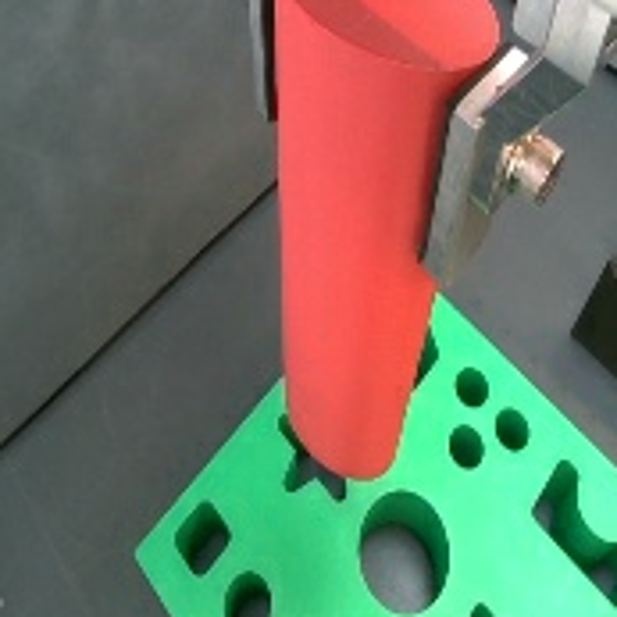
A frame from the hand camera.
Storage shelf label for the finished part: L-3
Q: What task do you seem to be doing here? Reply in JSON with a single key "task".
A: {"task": "inserting the red cylinder into a matching hole in the green board"}
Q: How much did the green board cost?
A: I can't tell the green board's price from a photo.
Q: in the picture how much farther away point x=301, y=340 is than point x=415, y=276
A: Point x=301, y=340 is farther by 27 millimeters.
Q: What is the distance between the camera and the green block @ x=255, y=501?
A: That's 338 millimeters.
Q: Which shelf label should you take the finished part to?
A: The finished part should go to the shelf labelled L-3.
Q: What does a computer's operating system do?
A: Manages its hardware and software
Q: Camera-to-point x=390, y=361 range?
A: 176 millimeters, roughly.
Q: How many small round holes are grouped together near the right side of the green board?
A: There are three small round holes grouped together there.
